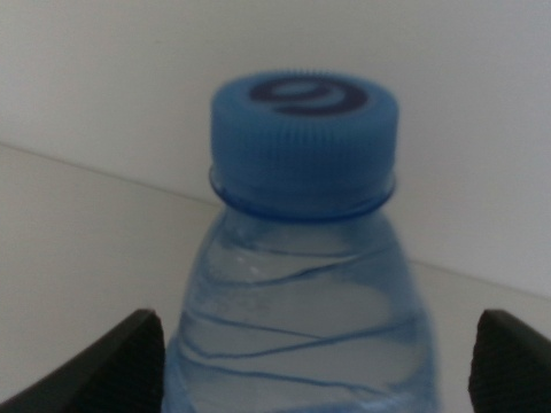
**Question:** Please determine whether pixel <99, 194> is closer to the camera than pixel <255, 376>. Return a boolean.
**Answer:** False

**Question:** Tell me the distance from the viewpoint to pixel <21, 274>.
**Answer:** About 32.0 cm from the camera.

**Question:** Need depth of pixel <270, 30> from the camera.
**Answer:** Approximately 30.0 cm.

**Question:** which is deeper pixel <289, 166> or pixel <343, 386>
**Answer:** The farther one is pixel <289, 166>.

**Question:** Estimate how far from the lens the blue cap near <304, 135> is.
**Answer:** 32.7 cm from the camera.

